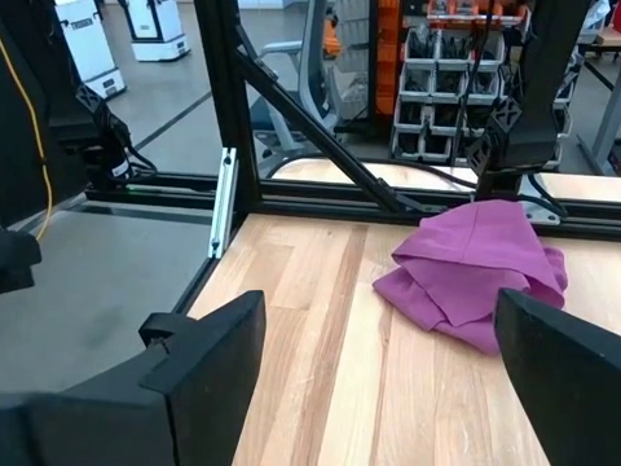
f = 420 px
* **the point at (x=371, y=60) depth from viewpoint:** 2435mm
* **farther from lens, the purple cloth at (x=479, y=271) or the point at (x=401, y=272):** The point at (x=401, y=272)
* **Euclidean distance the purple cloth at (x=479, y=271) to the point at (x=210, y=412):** 397mm
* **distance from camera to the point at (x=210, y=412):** 73mm
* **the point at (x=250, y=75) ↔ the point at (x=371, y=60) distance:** 2127mm
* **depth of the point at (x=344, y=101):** 2480mm
